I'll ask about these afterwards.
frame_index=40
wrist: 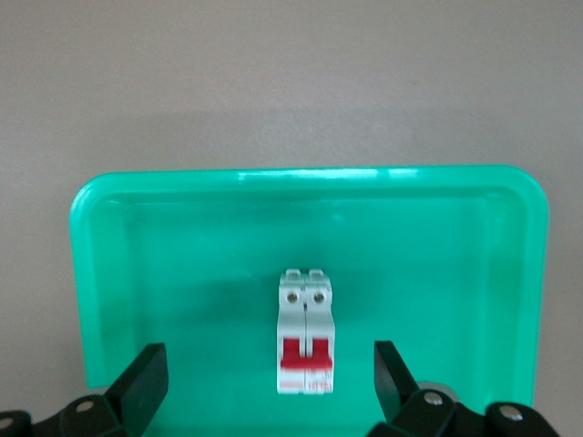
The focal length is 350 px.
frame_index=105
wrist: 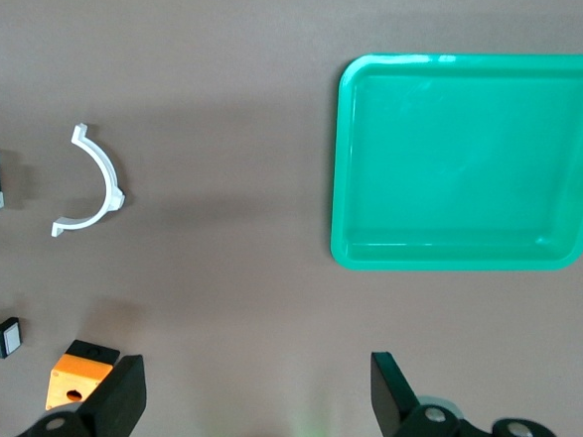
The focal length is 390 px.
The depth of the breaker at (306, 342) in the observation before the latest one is 215 mm.
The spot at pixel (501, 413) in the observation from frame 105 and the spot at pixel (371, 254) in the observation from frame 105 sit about 396 mm from each other.
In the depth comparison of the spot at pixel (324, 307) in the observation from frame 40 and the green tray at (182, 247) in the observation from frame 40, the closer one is the spot at pixel (324, 307) in the observation from frame 40.
